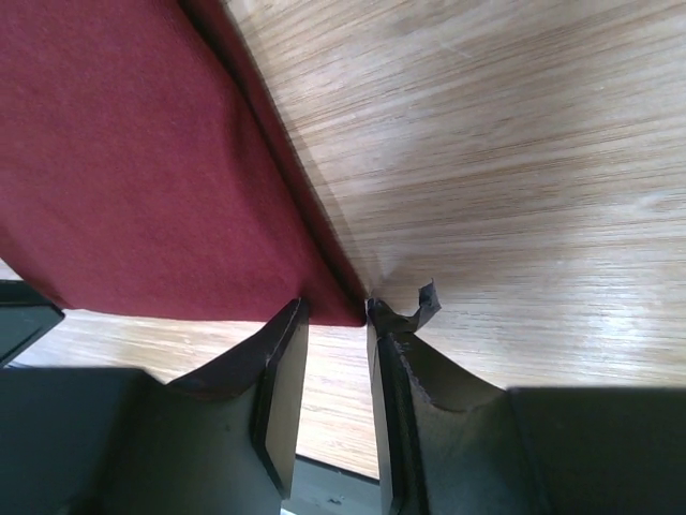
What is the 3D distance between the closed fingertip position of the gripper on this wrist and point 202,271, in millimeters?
59

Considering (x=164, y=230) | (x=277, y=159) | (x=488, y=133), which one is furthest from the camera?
(x=164, y=230)

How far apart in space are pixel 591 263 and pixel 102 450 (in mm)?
107

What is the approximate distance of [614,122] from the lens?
8.2 centimetres

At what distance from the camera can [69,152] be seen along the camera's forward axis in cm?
15.6

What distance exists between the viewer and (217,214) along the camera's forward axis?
0.143m

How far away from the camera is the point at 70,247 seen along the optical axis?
0.203 meters

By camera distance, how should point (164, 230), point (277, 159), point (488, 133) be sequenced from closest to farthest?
point (488, 133) → point (277, 159) → point (164, 230)

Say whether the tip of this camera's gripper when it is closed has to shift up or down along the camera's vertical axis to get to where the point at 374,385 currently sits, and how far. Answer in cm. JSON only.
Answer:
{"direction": "down", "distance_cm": 2.1}

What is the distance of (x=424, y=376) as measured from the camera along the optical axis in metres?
0.082

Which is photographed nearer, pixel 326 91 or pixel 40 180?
pixel 326 91

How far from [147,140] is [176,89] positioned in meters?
0.026

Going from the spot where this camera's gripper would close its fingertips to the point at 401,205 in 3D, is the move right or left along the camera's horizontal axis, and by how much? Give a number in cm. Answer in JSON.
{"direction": "right", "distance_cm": 1.9}

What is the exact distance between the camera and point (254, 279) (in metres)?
0.157

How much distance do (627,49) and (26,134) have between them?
0.193m

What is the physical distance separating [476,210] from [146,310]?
176 millimetres

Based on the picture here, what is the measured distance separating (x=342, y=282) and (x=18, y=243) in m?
0.191

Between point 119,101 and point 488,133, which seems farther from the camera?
point 119,101

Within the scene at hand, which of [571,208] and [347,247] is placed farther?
[347,247]

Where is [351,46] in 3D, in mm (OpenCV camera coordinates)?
(1, -49, 98)

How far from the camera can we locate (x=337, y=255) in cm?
14.3

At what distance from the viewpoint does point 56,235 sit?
7.90 inches

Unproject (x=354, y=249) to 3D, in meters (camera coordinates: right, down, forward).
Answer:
(0.003, -0.002, 0.139)

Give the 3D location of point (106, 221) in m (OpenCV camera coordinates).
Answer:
(-0.100, -0.015, 0.175)

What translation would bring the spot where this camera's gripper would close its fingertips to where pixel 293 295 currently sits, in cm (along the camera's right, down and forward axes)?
(-1.6, -0.4, 0.5)

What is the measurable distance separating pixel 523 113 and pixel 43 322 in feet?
0.958

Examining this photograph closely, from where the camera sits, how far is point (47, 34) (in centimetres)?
12.4
